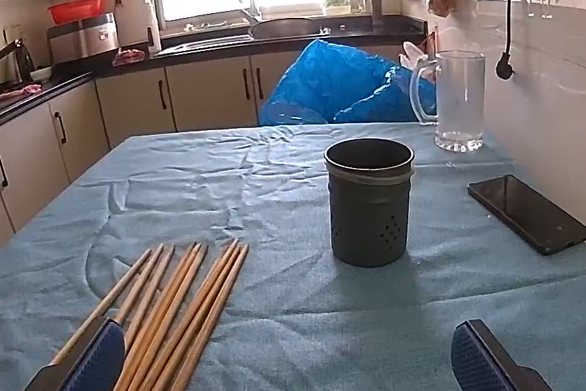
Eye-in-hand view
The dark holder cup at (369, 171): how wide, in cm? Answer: 7.1 cm
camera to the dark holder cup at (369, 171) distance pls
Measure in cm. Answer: 34.4 cm
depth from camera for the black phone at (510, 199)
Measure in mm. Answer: 457 mm
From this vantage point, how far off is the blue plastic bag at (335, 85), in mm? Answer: 1006 mm
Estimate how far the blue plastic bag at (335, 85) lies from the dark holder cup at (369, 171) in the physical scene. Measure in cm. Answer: 71.5 cm
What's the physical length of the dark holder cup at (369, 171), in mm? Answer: 125 mm
